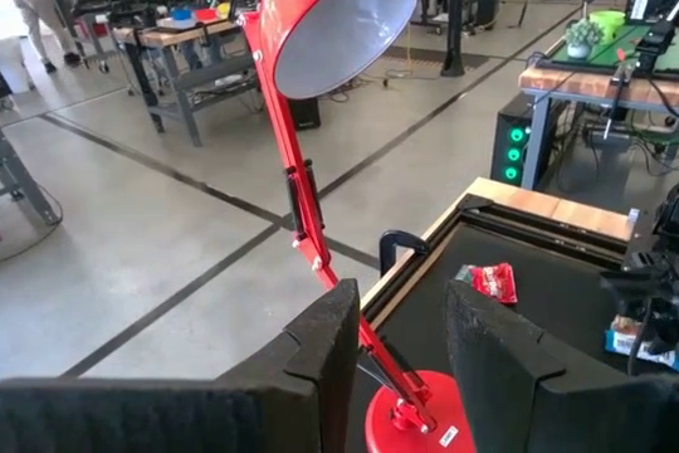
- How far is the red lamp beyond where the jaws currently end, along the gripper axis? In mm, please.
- 214 millimetres
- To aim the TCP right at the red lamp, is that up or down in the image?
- Up
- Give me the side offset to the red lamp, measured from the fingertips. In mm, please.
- Left 46 millimetres
